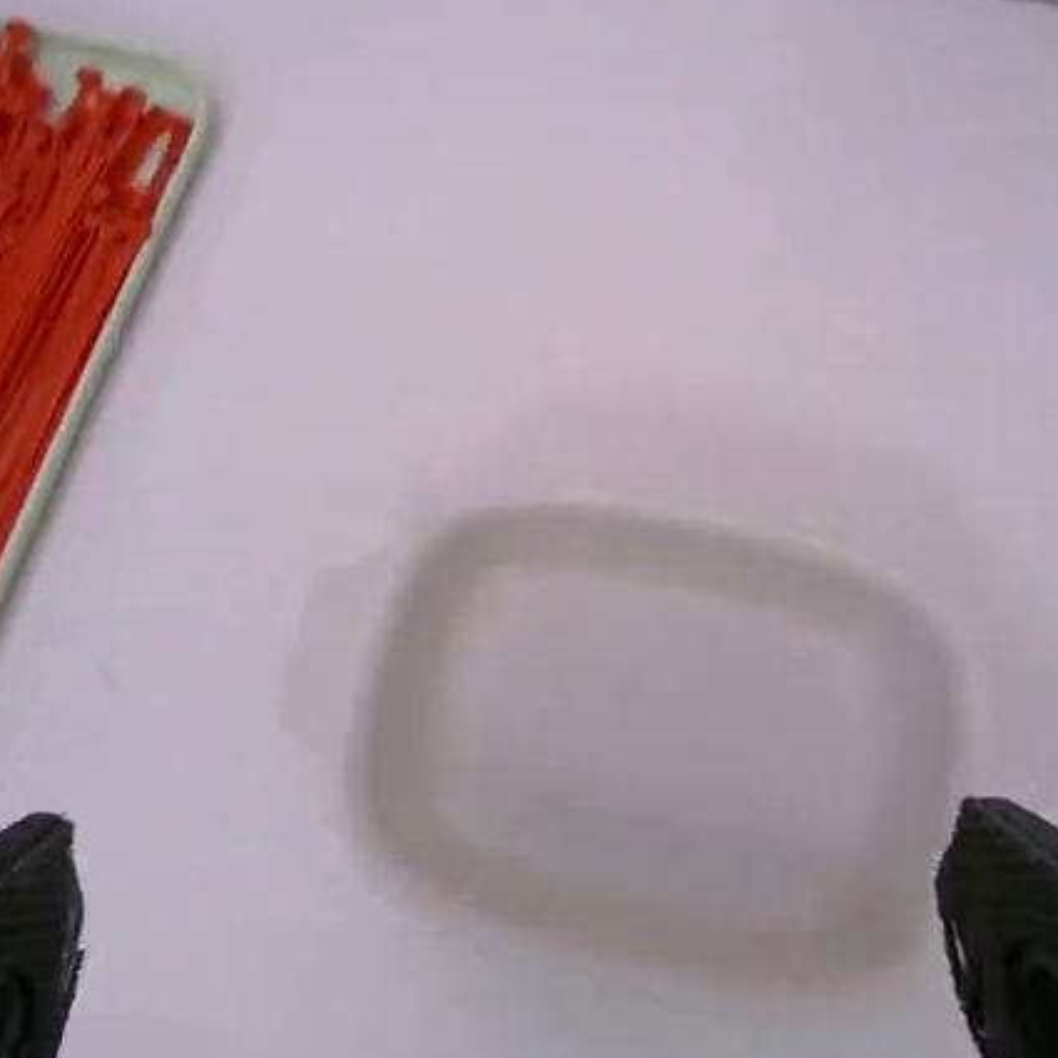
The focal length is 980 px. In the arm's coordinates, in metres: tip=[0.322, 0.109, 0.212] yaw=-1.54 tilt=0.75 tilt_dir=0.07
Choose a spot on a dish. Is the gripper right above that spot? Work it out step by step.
Dish: pixel (658, 733)
Where the gripper would land: (551, 821)
Gap right in the picture ≈ 0.037 m
Gap up in the picture ≈ 0.029 m
Picture right, in the arm's axes = (cos(yaw), sin(yaw)) = (cos(-1.54), sin(-1.54)) = (0.031, -1.000)
Picture up, in the arm's axes = (-sin(yaw), cos(yaw)) = (1.000, 0.031)
Move = gap right · picture right + gap up · picture up = 0.037 · (0.031, -1.000) + 0.029 · (1.000, 0.031) = (0.030, -0.036) m
Target = tip + move = (0.322, 0.109) + (0.030, -0.036) = (0.352, 0.073) m
Length of the move = √(0.030² + (-0.036)²) = 0.047 m
Lined up (within 0.02 m)? 0.047 ≥ 0.02, so no
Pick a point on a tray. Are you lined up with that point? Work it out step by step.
Tray: pixel (173, 90)
Where the gripper would land: (551, 821)
Gap right in the picture ≈ -0.157 m
Gap up in the picture ≈ 0.300 m
Picture right, in the arm's axes = (cos(yaw), sin(yaw)) = (cos(-1.54), sin(-1.54)) = (0.031, -1.000)
Picture up, in the arm's axes = (-sin(yaw), cos(yaw)) = (1.000, 0.031)
Move = gap right · picture right + gap up · picture up = -0.157 · (0.031, -1.000) + 0.300 · (1.000, 0.031) = (0.295, 0.166) m
Target = tip + move = (0.322, 0.109) + (0.295, 0.166) = (0.617, 0.275) m
Length of the move = √(0.295² + 0.166²) = 0.338 m
Lined up (within 0.02 m)? 0.338 ≥ 0.02, so no
